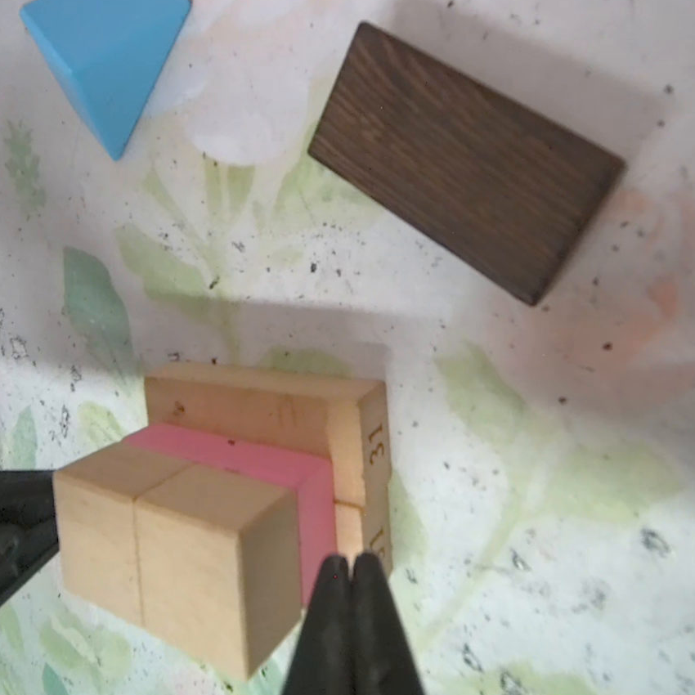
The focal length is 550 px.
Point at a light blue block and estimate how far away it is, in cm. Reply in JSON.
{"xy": [105, 23], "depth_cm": 15.0}
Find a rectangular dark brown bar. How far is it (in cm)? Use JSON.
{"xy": [487, 176], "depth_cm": 10.6}
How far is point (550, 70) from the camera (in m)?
0.112
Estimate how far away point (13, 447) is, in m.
0.236
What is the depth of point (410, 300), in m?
0.134
